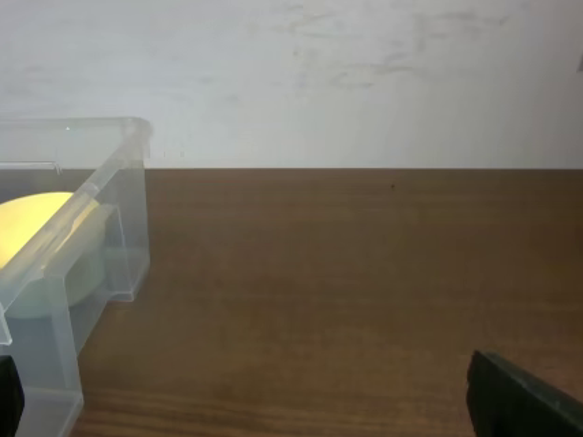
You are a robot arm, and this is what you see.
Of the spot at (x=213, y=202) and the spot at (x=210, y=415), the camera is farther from the spot at (x=213, y=202).
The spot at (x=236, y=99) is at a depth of 584 mm.
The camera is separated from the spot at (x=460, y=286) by 407 mm.
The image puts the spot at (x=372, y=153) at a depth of 622 mm.
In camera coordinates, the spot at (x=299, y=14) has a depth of 538 mm.
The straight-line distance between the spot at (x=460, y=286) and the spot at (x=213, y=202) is 282 mm.
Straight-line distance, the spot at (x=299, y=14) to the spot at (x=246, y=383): 432 mm.
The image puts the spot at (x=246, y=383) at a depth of 302 mm.
